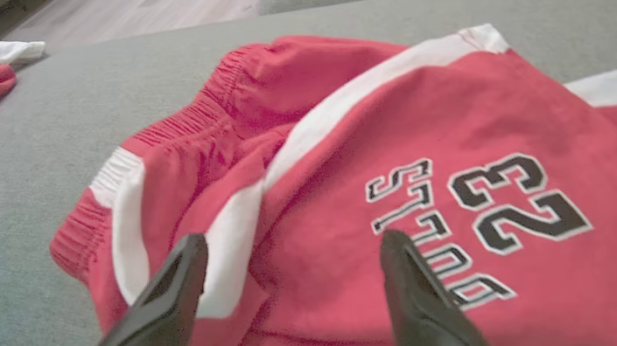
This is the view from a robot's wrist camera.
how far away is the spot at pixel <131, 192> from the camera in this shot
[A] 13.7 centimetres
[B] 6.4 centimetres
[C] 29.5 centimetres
A
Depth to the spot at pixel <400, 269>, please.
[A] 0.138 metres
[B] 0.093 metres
B
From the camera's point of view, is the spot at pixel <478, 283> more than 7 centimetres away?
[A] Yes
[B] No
A
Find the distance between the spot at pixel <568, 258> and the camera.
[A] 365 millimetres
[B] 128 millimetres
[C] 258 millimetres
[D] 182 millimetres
B
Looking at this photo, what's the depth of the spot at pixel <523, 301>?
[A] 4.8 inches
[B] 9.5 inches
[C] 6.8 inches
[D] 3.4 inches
A
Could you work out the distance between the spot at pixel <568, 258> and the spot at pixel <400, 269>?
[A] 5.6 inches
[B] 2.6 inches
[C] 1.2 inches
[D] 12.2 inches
B
